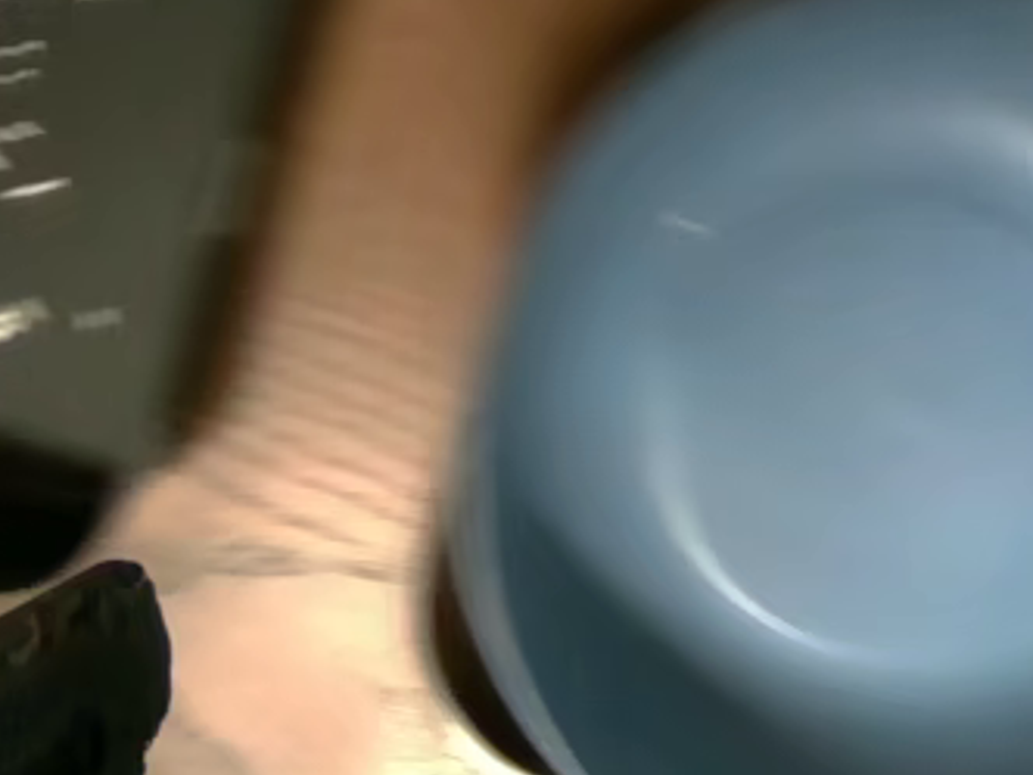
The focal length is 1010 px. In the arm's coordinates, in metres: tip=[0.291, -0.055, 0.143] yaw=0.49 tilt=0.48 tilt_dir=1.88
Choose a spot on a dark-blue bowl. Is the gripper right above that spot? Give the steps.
Dark-blue bowl: at (956, 340)
Going straight down, the gripper lands at: (574, 413)
Error right in the picture: about 0.095 m
Error up in the picture: about 0.016 m
Picture right, in the arm's axes = (cos(yaw), sin(yaw)) = (cos(0.49), sin(0.49)) = (0.882, 0.471)
Picture up, in the arm's axes = (-sin(yaw), cos(yaw)) = (-0.471, 0.882)
Move = error right * picture right + error up * picture up = 0.095 * (0.882, 0.471) + 0.016 * (-0.471, 0.882) = (0.076, 0.059) m
New position = tip + move = (0.291, -0.055) + (0.076, 0.059) = (0.367, 0.004) m
Distance to move = sqrt(0.076^2 + 0.059^2) = 0.096 m
Lined up (within 0.02 m)? 0.096 >= 0.02, so no
